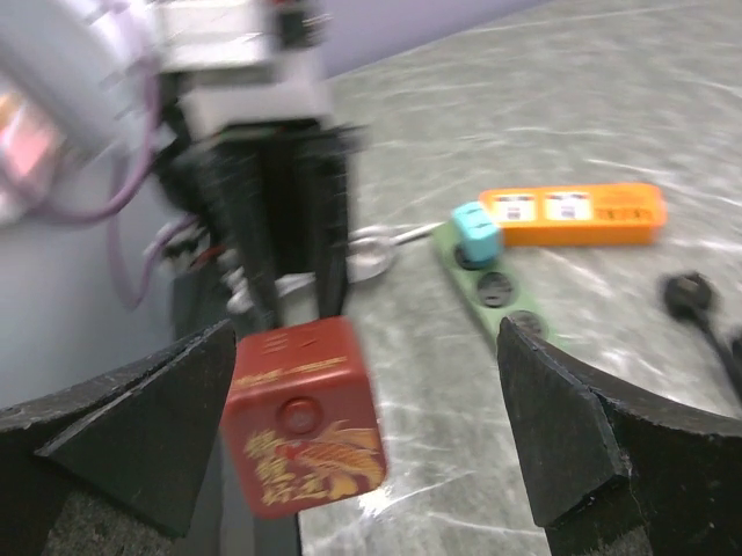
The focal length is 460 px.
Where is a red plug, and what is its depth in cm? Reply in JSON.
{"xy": [299, 428], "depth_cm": 16.8}
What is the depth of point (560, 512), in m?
0.096
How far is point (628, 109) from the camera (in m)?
0.523
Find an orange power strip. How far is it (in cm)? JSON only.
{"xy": [609, 213], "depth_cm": 42.0}
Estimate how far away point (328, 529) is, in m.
0.363
